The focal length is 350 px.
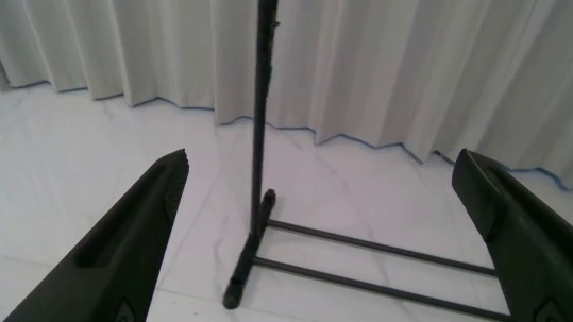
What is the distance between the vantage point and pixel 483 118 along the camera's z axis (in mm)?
1240

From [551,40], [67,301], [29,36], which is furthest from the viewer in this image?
[29,36]

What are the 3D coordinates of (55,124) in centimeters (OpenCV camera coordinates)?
(-87.0, -13.6, 131.3)

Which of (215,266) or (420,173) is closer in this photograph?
(215,266)

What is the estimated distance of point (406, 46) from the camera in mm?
1171

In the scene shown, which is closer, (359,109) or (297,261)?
(297,261)

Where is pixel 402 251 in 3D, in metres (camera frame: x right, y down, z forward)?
(0.341, 0.265, 0.989)

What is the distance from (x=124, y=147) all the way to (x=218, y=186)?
39.7cm

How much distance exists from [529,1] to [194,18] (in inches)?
43.51

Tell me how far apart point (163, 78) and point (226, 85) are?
304mm

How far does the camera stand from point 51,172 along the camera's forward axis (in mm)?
1112

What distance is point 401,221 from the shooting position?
3.607 feet

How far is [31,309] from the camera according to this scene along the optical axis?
0.12 metres

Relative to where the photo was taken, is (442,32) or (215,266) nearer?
(215,266)

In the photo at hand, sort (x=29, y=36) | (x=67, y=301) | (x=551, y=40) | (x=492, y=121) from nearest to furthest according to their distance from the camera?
(x=67, y=301), (x=551, y=40), (x=492, y=121), (x=29, y=36)

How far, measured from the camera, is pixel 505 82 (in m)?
1.15

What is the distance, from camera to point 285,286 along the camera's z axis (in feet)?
2.85

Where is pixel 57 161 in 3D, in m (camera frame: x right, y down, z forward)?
(-0.761, 0.000, 1.156)

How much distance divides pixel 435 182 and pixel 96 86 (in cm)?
141.2

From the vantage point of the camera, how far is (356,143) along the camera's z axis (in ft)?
4.70

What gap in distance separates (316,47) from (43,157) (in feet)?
3.33

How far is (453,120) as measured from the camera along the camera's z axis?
1.29 metres

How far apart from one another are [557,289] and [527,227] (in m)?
0.03
